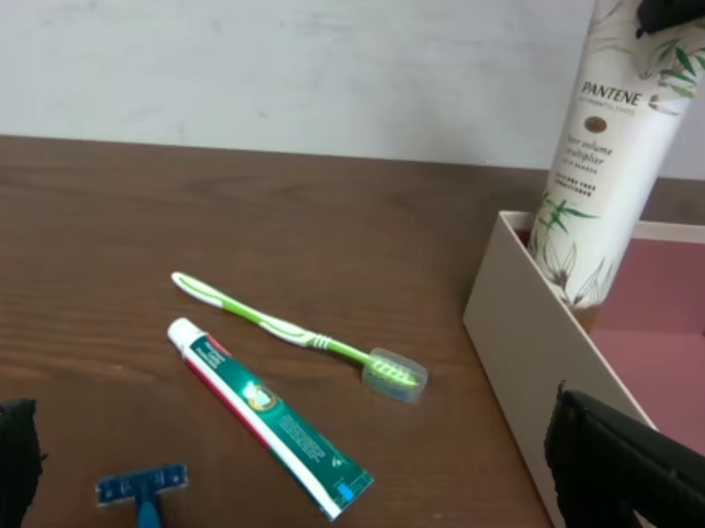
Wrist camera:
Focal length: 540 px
[request] Judging by the camera image, is 'the gripper is not to the right of the toothbrush at pixel (395, 374)' false or true? Return JSON.
[reply] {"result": "true"}
[request] With scissors working up from the picture's bottom, which of the toothbrush at pixel (395, 374) or the tube at pixel (332, 479) do they reach first? Return JSON.
[reply] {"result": "the tube"}
